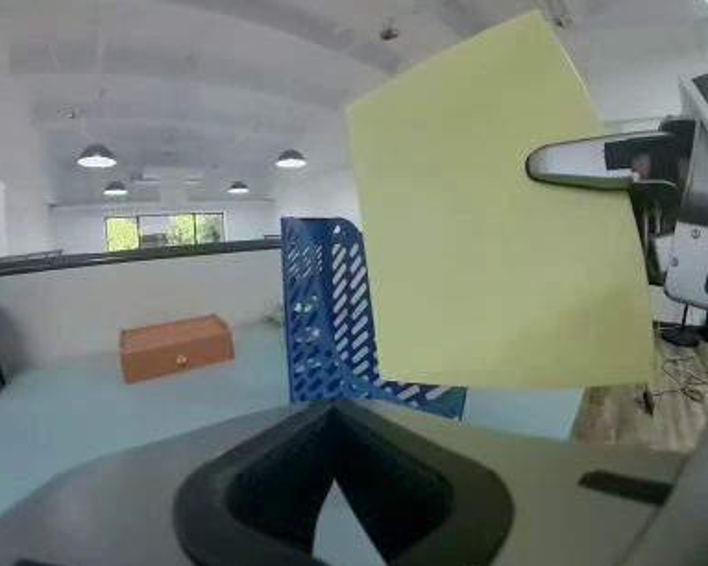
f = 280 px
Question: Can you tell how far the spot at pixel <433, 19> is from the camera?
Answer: ~246 cm

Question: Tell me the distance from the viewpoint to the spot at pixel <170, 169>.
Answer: ~472 cm

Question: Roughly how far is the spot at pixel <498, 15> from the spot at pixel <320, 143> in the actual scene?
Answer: ~366 cm

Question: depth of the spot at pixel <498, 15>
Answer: ~232 cm

